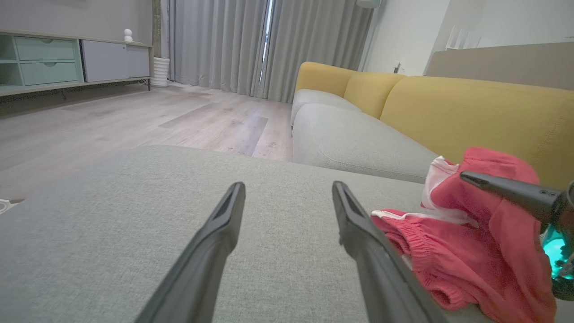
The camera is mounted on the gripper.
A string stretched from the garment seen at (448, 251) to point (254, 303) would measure 7.2in.
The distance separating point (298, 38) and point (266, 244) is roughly 144.1in.
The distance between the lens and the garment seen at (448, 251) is 7.9in.
